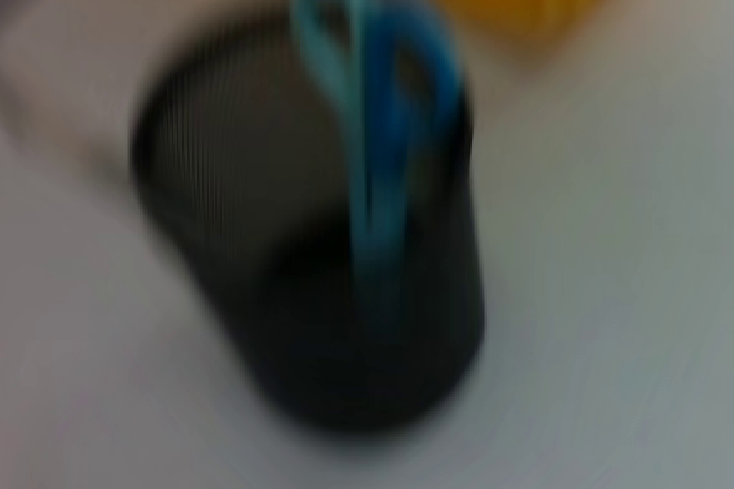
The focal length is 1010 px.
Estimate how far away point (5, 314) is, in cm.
34.3
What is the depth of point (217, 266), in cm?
23.5
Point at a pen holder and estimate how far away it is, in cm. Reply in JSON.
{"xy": [237, 149], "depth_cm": 26.2}
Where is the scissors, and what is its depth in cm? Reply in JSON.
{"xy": [386, 124], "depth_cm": 24.6}
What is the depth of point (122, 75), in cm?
39.1
